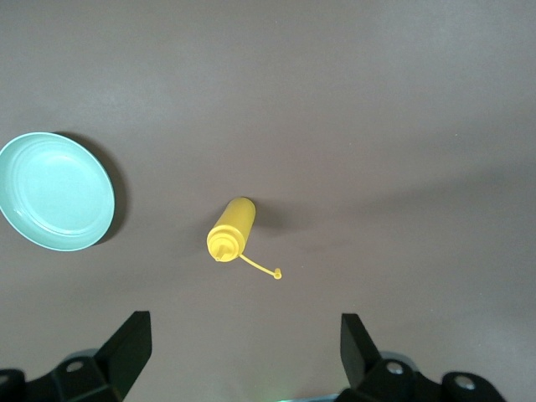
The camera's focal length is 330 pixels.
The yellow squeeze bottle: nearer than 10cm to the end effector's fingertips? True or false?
False
